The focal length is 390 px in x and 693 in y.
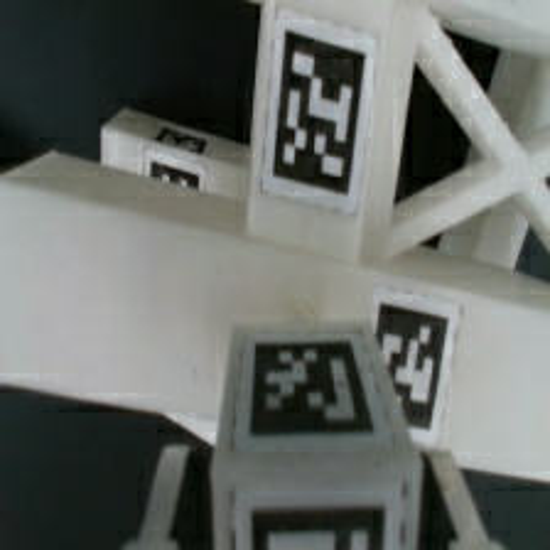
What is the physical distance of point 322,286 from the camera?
102mm

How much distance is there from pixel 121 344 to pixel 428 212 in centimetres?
8.6

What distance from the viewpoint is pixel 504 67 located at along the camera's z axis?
18.0 cm

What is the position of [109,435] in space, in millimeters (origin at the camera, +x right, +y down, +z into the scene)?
(-93, 51, 212)

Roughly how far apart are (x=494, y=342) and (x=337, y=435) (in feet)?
0.229

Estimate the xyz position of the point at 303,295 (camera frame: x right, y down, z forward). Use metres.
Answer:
(0.006, 0.004, 0.102)

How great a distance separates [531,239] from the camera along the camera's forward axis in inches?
8.16

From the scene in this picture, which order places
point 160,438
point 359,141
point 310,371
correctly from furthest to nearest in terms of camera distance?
point 160,438, point 359,141, point 310,371

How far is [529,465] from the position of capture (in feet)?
0.383

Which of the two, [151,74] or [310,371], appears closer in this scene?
[310,371]

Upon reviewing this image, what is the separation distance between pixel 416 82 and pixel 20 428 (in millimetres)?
228

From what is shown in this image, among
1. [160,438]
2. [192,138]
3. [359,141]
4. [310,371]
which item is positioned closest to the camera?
[310,371]

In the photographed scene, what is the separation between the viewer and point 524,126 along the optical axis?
0.543 feet

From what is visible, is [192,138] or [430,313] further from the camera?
[192,138]

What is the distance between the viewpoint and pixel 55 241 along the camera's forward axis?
9.3cm

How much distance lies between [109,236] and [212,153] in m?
0.078

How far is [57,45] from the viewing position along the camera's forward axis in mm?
179

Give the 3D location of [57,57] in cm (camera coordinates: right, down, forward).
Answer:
(-10.2, -5.5, 17.9)

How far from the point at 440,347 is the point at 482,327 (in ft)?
0.040

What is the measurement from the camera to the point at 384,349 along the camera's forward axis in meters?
0.108

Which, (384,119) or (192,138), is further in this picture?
(192,138)

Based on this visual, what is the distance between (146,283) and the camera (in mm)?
97

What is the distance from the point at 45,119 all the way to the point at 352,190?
0.156m
